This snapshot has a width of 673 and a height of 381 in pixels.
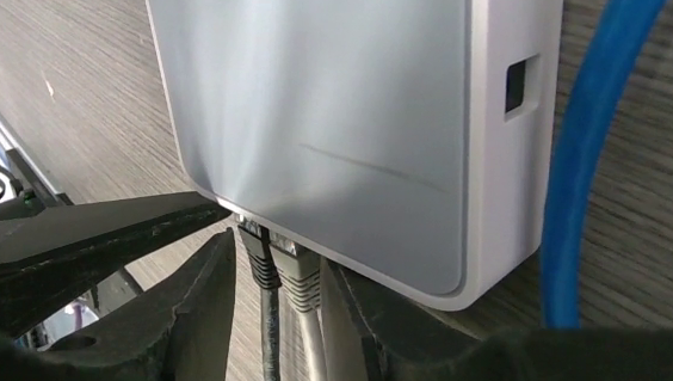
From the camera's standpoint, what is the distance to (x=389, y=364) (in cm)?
4.8

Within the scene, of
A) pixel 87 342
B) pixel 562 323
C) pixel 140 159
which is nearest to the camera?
pixel 87 342

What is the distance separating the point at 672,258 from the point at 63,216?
141mm

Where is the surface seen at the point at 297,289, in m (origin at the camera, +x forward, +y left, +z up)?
(0.147, 0.011, -0.028)

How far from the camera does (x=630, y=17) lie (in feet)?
0.22

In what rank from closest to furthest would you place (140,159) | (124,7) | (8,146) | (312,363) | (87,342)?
(87,342)
(312,363)
(124,7)
(140,159)
(8,146)

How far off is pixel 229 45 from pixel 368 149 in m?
0.04

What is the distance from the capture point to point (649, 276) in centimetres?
9.0

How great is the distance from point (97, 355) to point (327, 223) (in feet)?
0.19

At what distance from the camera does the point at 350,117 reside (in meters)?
0.09

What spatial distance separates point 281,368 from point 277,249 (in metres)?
0.08

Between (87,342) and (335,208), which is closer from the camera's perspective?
(87,342)

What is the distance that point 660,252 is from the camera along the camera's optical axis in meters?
0.09

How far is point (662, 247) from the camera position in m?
0.09

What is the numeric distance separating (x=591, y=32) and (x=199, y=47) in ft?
0.27

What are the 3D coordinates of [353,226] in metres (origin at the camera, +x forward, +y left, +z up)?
(0.104, -0.003, -0.007)

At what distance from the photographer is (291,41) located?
9.8 centimetres

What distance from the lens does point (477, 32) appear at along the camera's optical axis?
7.2 centimetres

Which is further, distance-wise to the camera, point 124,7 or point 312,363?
point 124,7

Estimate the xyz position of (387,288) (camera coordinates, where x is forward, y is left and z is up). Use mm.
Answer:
(102, -9, -19)

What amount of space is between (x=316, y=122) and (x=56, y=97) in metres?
0.28

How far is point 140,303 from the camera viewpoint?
0.296 feet

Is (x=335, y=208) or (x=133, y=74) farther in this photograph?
(x=133, y=74)
